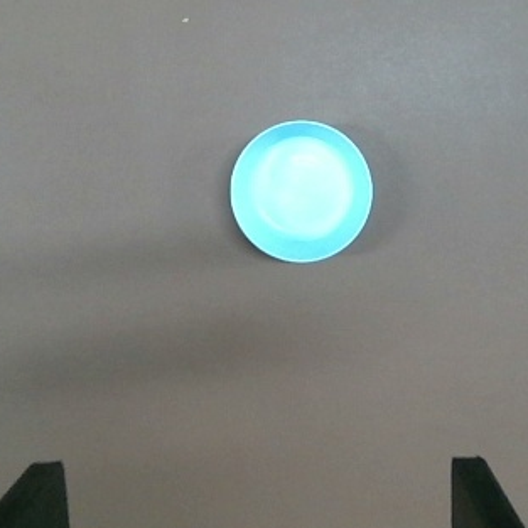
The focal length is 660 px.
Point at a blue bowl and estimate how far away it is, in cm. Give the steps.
Location: (302, 189)
Opposite edges: (230, 191), (373, 191)
Size in the image = 373 - 230 = 143 px
True size: about 12.6 cm
Depth = focal length * true size / size in the image = 660 * 12.6 / 143 = 58.2 cm
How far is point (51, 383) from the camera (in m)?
0.62
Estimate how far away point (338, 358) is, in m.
0.62
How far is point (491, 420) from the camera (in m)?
0.62
